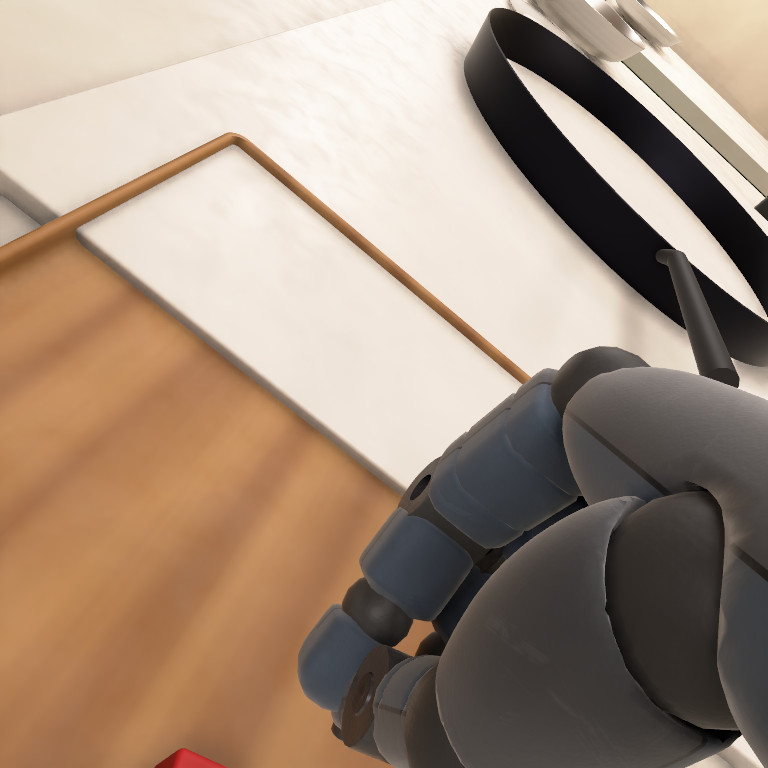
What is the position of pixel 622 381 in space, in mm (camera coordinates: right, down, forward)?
(34, 0, 99)

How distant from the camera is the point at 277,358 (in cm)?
33.9

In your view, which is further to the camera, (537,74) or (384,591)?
(537,74)

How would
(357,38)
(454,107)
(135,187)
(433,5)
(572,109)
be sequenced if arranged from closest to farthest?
1. (135,187)
2. (357,38)
3. (454,107)
4. (433,5)
5. (572,109)

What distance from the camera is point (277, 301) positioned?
0.365m

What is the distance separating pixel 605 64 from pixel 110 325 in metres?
1.762

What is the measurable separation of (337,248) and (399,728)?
1.171ft

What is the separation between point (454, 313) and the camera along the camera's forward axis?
45.9 centimetres

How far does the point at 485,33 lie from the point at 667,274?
361 millimetres

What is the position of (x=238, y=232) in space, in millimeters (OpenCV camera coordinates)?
(-79, -82, 382)

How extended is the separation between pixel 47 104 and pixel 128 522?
0.228 metres

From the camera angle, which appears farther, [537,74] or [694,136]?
[694,136]

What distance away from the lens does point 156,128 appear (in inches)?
15.57

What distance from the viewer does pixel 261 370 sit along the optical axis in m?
0.327

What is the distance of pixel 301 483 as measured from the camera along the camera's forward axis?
30.8 cm

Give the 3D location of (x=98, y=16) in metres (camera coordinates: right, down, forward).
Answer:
(-0.184, -0.237, 0.455)

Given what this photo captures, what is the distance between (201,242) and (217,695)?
0.718 ft

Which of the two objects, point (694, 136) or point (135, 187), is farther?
point (694, 136)

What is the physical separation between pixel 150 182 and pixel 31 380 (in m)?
0.139

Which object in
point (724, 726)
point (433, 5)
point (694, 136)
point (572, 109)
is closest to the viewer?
point (724, 726)

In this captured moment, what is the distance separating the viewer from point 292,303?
0.372 meters

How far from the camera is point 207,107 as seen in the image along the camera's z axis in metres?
0.443

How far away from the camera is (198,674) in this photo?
231mm
